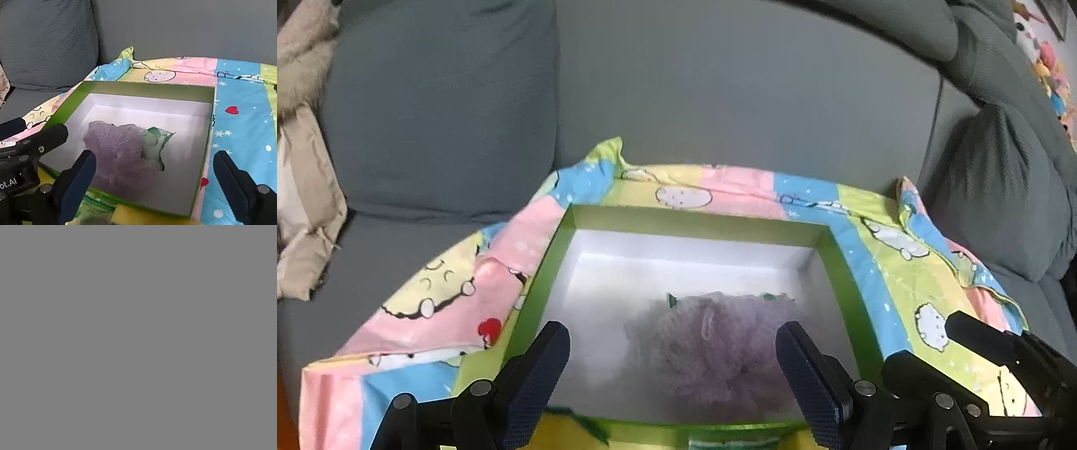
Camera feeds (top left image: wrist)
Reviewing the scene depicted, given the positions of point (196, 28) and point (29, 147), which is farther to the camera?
point (196, 28)

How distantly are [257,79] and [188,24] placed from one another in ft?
0.75

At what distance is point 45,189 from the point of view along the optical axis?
0.244ft

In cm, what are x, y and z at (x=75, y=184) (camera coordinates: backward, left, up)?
(-8.3, 3.3, -3.8)

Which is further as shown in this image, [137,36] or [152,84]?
[137,36]

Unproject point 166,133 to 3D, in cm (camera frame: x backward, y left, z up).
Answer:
(-25.0, -4.0, -3.0)

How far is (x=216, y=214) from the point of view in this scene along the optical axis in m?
0.18

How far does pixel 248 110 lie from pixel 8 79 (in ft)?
2.57

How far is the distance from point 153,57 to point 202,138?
1.062 feet

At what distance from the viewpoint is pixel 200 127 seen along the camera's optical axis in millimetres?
291

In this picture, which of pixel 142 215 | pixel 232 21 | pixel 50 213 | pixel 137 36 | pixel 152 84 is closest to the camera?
pixel 50 213

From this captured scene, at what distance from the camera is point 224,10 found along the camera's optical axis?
1.154ft

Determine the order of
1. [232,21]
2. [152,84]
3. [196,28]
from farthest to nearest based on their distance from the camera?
[196,28] > [232,21] > [152,84]

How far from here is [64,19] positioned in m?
0.38

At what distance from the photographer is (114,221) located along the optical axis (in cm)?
15.6

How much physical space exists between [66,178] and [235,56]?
472 mm

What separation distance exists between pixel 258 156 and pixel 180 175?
0.13 m

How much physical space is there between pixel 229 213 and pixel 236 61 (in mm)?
371

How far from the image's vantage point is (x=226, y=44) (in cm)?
39.8

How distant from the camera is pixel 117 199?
6.49 inches

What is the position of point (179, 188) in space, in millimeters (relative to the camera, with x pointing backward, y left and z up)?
(-226, -55, -106)

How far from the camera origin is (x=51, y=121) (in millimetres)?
299

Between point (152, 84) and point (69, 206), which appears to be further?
point (152, 84)
